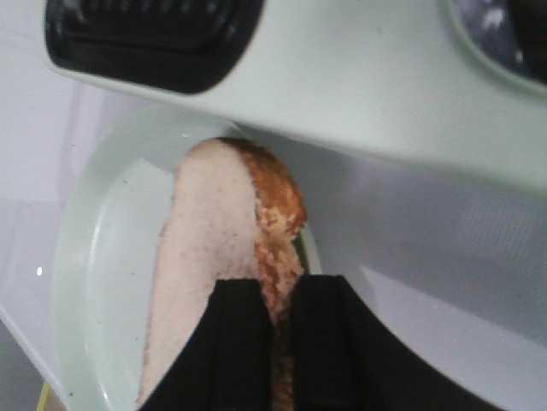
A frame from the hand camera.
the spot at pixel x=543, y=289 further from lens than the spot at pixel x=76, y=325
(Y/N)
N
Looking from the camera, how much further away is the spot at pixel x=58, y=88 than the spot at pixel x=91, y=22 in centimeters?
13.6
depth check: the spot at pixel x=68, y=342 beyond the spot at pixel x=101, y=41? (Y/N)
Y
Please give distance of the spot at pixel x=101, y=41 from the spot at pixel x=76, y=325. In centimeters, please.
16.4
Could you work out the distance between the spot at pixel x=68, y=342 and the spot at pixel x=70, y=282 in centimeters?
3.4
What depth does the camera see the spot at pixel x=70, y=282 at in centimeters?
25.0
